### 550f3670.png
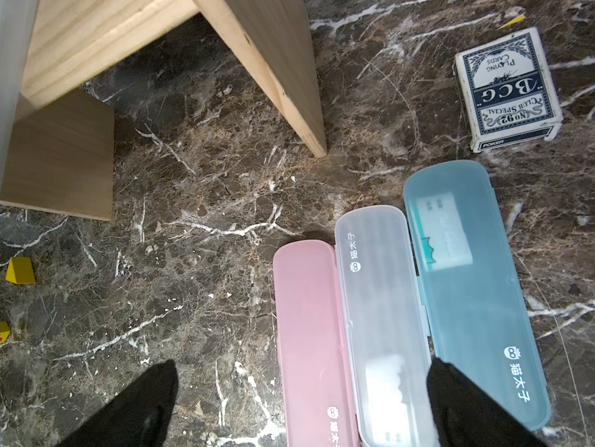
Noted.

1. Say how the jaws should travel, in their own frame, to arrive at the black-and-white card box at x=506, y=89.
Right: 18.9 cm, up: 8.4 cm, forward: 20.5 cm.
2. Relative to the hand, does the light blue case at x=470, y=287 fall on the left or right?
Right.
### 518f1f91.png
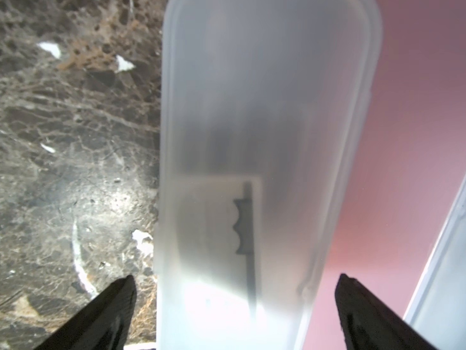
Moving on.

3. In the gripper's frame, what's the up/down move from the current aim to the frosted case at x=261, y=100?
Up: 6.8 cm.
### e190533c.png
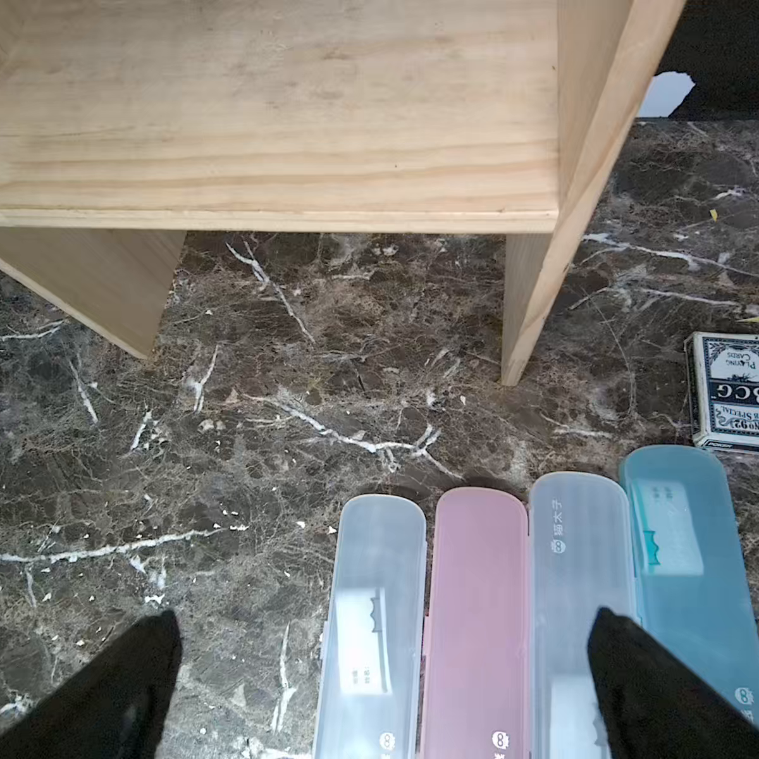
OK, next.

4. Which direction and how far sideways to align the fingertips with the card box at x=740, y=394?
Right: 29.7 cm.
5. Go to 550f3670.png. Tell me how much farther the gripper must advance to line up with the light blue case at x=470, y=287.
12.3 cm.
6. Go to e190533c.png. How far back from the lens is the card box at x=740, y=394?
35.1 cm.
